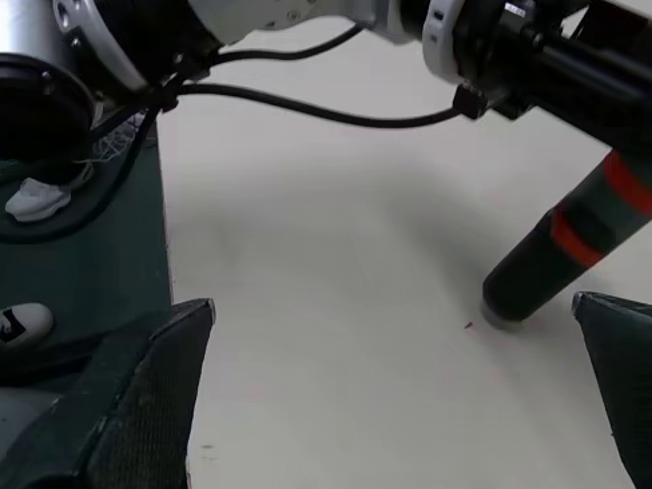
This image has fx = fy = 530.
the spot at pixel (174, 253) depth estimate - 0.325 metres
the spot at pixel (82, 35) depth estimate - 0.254 metres
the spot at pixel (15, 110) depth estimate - 0.251 metres
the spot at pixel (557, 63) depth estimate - 0.192 metres
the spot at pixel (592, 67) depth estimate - 0.185 metres
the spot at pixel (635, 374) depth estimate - 0.081 metres
